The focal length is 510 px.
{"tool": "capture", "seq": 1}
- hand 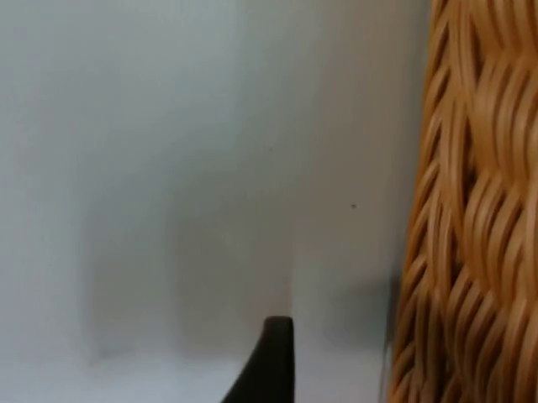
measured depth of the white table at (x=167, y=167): 110 mm.
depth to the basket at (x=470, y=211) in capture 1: 106 mm.
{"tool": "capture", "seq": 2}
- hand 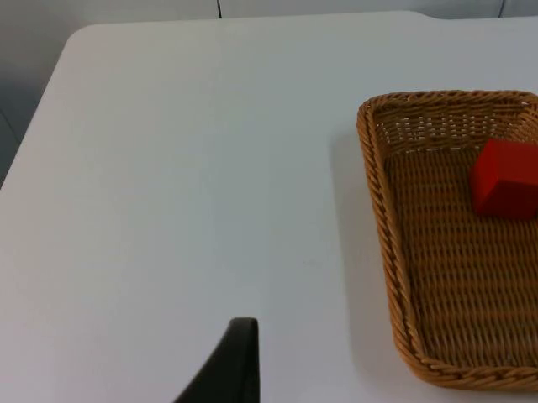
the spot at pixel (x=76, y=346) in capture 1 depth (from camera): 111 mm.
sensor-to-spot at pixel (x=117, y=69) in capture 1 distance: 101 mm.
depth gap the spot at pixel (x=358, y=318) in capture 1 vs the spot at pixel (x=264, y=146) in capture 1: 22 mm.
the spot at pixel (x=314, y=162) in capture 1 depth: 124 mm.
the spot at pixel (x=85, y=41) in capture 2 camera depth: 736 mm.
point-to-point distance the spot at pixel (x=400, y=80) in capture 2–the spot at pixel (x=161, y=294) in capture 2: 395 mm.
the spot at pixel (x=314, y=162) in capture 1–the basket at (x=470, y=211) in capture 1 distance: 37 mm.
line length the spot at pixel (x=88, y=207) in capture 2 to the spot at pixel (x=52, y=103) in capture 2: 193 mm.
